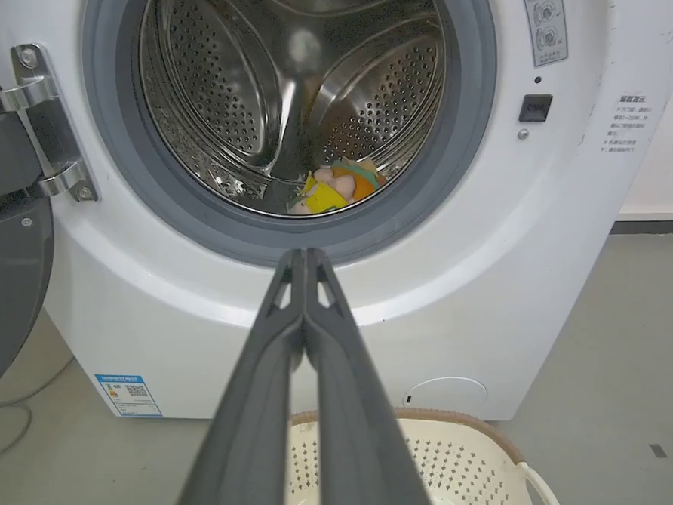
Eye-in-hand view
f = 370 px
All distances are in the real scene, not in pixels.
Prompt: What's the length of the vector from the point at 345,130 to the point at 365,13?
Response: The vector from the point at 345,130 to the point at 365,13 has a length of 19.5 centimetres.

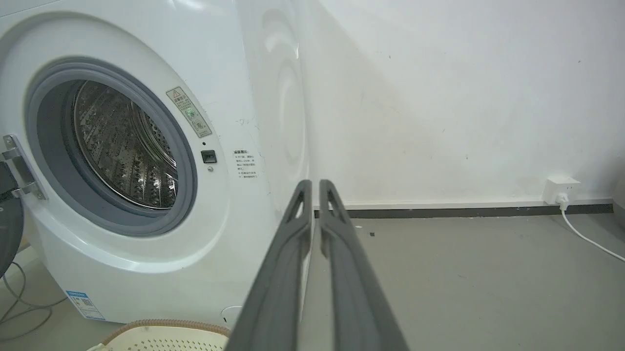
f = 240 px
Prompt: What's the length of the vector from the point at 476,60 to the point at 501,143?
Response: The vector from the point at 476,60 to the point at 501,143 has a length of 30.2 centimetres.

